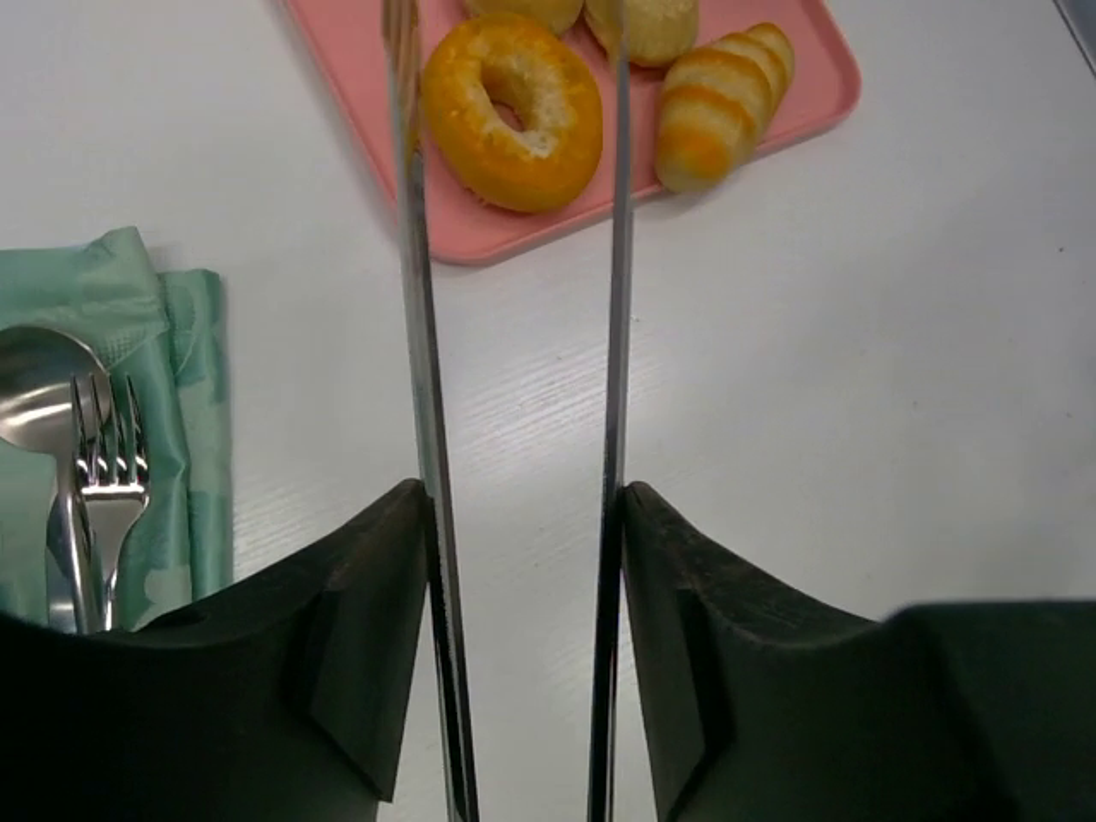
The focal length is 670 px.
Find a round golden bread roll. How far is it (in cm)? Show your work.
Pixel: (725, 89)
Edge pixels: (664, 78), (765, 129)
Apparent size = sqrt((765 - 664)^2 + (129 - 78)^2) = 113 px
Actual size: about 5.9 cm
Distance = focal length * actual size / apparent size = 670 * 5.9 / 113 = 35.0 cm
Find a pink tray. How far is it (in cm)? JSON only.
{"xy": [473, 232], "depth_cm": 33.4}
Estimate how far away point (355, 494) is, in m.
0.299
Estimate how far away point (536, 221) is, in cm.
34.2
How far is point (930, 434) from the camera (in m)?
0.388
